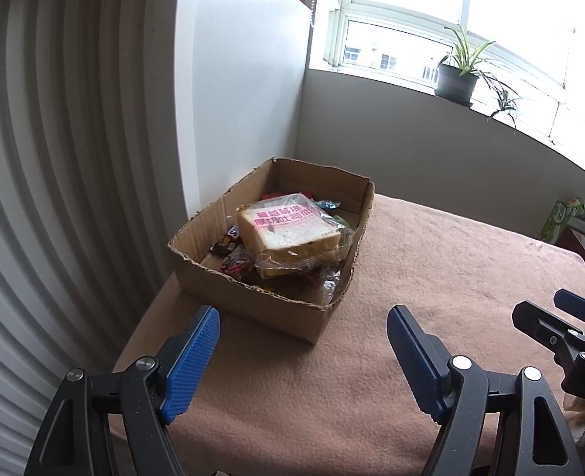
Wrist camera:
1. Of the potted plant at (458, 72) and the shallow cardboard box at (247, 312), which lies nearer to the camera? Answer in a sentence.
Of the potted plant at (458, 72) and the shallow cardboard box at (247, 312), the lower depth value goes to the shallow cardboard box.
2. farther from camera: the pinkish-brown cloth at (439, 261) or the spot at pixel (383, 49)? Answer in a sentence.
Between the spot at pixel (383, 49) and the pinkish-brown cloth at (439, 261), the one that lies farther from the camera is the spot at pixel (383, 49).
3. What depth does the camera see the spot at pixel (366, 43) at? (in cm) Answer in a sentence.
The distance between the camera and the spot at pixel (366, 43) comes out to 122.6 cm.
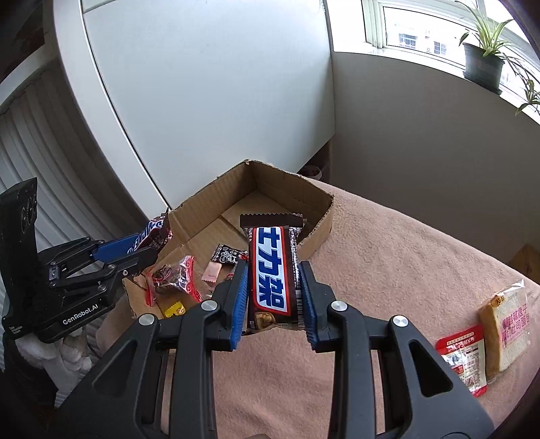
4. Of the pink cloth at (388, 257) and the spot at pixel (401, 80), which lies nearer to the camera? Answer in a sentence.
Of the pink cloth at (388, 257) and the spot at pixel (401, 80), the lower depth value goes to the pink cloth at (388, 257).
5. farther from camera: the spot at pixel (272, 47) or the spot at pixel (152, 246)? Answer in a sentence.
Between the spot at pixel (152, 246) and the spot at pixel (272, 47), the one that lies farther from the camera is the spot at pixel (272, 47).
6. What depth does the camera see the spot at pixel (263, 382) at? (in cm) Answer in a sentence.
The distance between the camera and the spot at pixel (263, 382) comes out to 16.3 cm.
